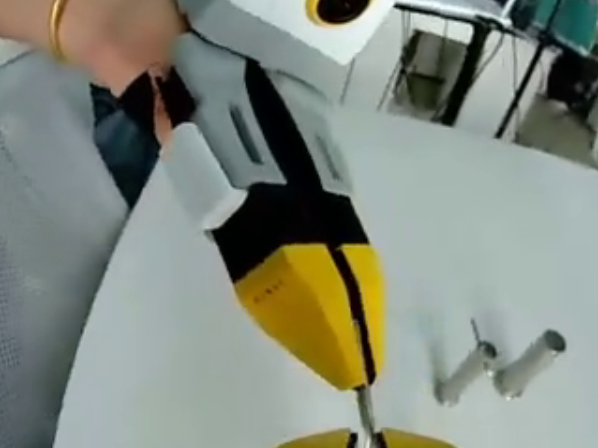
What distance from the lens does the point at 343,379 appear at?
0.374 feet

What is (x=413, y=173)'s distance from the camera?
0.45m

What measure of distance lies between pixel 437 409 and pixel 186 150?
0.23 metres

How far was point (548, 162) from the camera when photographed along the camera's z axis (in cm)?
55.7

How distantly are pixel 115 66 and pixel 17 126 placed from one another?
14.8cm

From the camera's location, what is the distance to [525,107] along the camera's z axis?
190.8 centimetres

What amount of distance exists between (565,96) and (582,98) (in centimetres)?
21.9

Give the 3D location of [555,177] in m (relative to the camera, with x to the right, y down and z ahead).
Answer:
(0.394, -0.081, 0.523)

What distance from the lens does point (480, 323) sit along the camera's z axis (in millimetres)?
296

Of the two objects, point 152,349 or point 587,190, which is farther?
point 587,190

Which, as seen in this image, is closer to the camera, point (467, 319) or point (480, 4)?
point (467, 319)

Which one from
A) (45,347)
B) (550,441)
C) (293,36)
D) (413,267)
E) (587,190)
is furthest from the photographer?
(587,190)

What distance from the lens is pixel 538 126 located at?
2683 mm

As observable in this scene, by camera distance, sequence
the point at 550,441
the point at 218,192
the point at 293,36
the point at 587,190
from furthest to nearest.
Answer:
the point at 587,190 → the point at 550,441 → the point at 293,36 → the point at 218,192

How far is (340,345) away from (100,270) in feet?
0.87

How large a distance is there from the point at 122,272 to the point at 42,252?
0.227 ft

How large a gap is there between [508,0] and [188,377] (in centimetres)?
67.6

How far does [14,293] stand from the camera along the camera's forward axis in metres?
0.23

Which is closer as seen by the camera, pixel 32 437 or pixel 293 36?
pixel 293 36

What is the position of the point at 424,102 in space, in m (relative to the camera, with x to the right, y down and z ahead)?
(0.808, -0.817, 2.448)

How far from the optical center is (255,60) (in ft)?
0.50

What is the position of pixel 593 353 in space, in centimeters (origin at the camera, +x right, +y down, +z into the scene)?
(27.1, 11.7, 28.0)

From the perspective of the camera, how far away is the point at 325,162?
0.522ft
